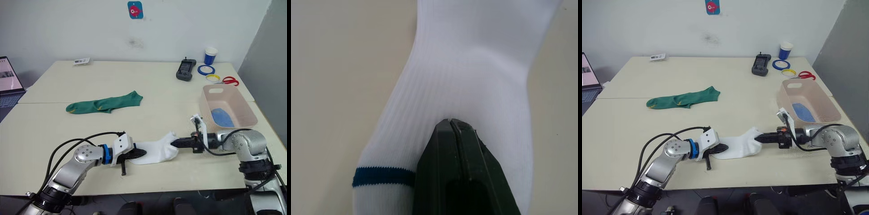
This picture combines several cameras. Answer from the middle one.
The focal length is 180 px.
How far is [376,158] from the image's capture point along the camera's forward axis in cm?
7.3

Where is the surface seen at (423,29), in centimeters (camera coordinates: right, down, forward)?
(-0.7, -5.3, 11.9)

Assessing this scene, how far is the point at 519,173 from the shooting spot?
0.09 meters

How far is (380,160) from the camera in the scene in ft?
0.24

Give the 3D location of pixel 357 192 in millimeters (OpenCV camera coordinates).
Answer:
(-29, 33, 67)

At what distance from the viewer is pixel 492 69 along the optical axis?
0.389 ft

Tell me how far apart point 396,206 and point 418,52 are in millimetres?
87

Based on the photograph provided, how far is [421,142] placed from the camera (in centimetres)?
8.4

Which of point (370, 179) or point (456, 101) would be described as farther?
point (456, 101)

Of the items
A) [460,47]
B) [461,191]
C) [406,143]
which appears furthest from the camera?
[460,47]

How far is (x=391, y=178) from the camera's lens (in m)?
0.07

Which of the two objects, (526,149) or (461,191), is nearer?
(461,191)

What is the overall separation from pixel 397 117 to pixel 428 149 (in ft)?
0.10

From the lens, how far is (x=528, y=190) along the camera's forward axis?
84mm

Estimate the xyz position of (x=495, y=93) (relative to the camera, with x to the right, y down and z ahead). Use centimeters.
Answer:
(3.9, -0.9, 11.0)

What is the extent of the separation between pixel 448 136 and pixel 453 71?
0.06 metres

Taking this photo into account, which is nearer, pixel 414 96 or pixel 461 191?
pixel 461 191

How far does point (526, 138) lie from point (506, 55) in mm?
62

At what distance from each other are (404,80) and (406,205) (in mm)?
65

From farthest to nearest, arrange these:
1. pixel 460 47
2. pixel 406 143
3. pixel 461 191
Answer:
pixel 460 47 → pixel 406 143 → pixel 461 191

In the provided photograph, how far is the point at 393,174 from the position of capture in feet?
0.23

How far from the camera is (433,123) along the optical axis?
0.09 meters

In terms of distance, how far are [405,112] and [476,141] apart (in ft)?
0.14
